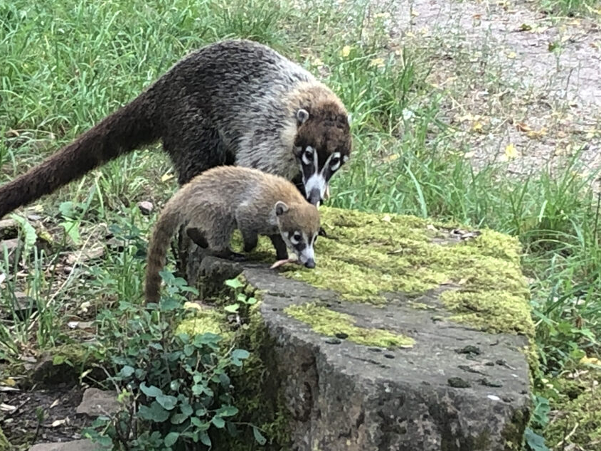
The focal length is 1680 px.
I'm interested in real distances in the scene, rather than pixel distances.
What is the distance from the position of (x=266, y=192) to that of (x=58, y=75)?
5.84 metres

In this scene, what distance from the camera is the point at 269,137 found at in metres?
8.44

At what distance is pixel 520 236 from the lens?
360 inches

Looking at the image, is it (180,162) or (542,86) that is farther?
(542,86)

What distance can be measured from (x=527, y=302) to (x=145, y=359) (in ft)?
4.71

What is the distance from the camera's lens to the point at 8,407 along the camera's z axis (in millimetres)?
6343

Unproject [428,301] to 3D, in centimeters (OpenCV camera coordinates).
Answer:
(43, 25, 565)

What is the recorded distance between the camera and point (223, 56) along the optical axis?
8.86 metres

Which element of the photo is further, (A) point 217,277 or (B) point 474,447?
(A) point 217,277

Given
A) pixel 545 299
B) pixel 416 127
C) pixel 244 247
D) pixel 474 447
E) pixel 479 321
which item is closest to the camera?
pixel 474 447

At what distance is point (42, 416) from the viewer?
5782mm

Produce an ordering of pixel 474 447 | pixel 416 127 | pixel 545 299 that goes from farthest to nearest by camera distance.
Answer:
pixel 416 127, pixel 545 299, pixel 474 447

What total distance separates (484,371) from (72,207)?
17.2 ft

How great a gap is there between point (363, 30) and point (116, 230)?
8978 millimetres

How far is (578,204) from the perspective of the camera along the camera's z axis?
951 centimetres

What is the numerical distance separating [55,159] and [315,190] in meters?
1.51

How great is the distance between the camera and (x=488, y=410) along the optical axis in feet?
14.1

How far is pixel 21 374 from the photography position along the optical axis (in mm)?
6781

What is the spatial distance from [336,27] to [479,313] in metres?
10.4

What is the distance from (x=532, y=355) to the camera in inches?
208

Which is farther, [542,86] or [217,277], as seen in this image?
[542,86]

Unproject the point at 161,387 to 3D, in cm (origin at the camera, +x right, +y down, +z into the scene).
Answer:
(-43, 50, 516)

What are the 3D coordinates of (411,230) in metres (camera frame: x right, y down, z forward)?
(0.46, 0.02, 7.00)
